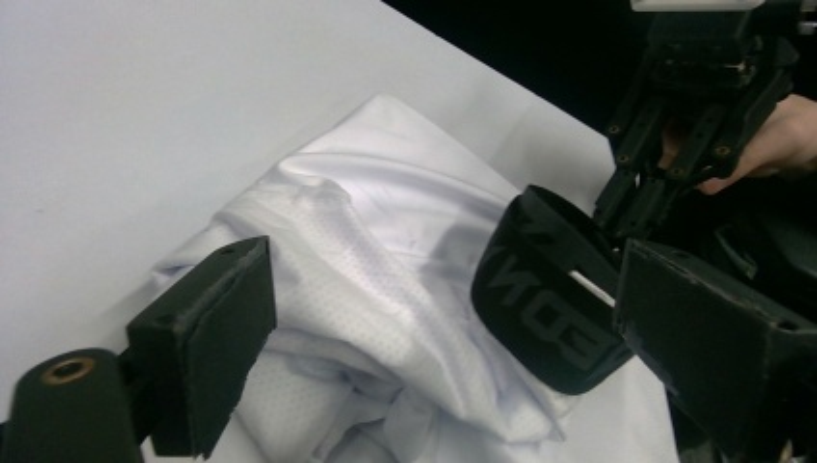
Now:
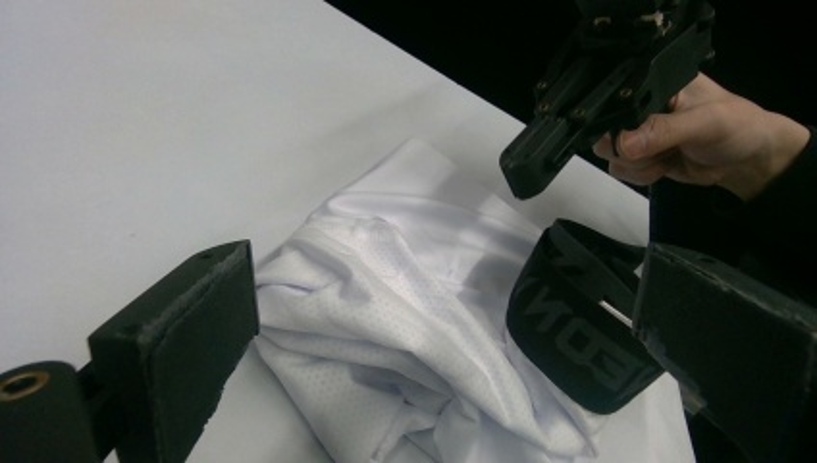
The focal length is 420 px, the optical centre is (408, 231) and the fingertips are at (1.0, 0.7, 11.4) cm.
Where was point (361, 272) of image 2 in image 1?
[291, 251]
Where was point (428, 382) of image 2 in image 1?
[375, 372]
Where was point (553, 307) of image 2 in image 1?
[520, 279]
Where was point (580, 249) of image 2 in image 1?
[552, 215]
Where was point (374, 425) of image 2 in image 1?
[315, 419]
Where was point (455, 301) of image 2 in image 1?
[409, 278]
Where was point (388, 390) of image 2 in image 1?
[333, 379]
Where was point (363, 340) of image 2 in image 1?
[292, 328]
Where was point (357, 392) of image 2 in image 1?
[294, 384]
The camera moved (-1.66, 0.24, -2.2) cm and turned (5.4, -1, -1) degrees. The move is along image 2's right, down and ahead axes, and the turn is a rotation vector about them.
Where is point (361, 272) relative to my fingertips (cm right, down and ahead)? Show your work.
Same point in image 1: (291, 251)
Lens distortion: small
Corrected for the turn = (291, 251) rotated by (-5.4, 1, 1) degrees = (297, 289)
Disparity in x = 297 - 361 = -64 px
Pixels from centre = 297 - 408 = -111 px
Depth = (focal length * move right - pixels from centre * move ahead) / disparity = (420 * (-1.66) - (-111) * (-2.2)) / (-64) = (-697.2 - 244.2) / (-64) = -941.4 / (-64) = 14.7 cm
Right of the camera = (x - centre x) * depth / focal length = (361 - 408) * 14.7 / 420 = -1.6 cm
Down from the camera = (y - centre y) * depth / focal length = (272 - 231) * 14.7 / 420 = 1.4 cm
Offset = (right, down, depth) - fingertips = (-1.6, 1.4, 14.7) - (1.0, 0.7, 11.4) = (-2.6, 0.7, 3.3) cm
If I closed now, would that point be between the fingertips? no
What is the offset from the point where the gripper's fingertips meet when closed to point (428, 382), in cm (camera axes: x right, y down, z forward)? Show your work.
Same point in image 1: (375, 372)
Lens distortion: small
Corrected for the turn = (375, 372) rotated by (-5.4, 1, 1) degrees = (378, 417)
Disparity in x = 378 - 428 = -50 px
Pixels from centre = 378 - 408 = -30 px
Depth = (focal length * move right - pixels from centre * move ahead) / disparity = (420 * (-1.66) - (-30) * (-2.2)) / (-50) = (-697.2 - 66) / (-50) = -763.2 / (-50) = 15.3 cm
Right of the camera = (x - centre x) * depth / focal length = (428 - 408) * 15.3 / 420 = 0.7 cm
Down from the camera = (y - centre y) * depth / focal length = (382 - 231) * 15.3 / 420 = 5.5 cm
Offset = (right, down, depth) - fingertips = (0.7, 5.5, 15.3) - (1.0, 0.7, 11.4) = (-0.3, 4.8, 3.9) cm
If I closed now, would that point be between the fingertips? no
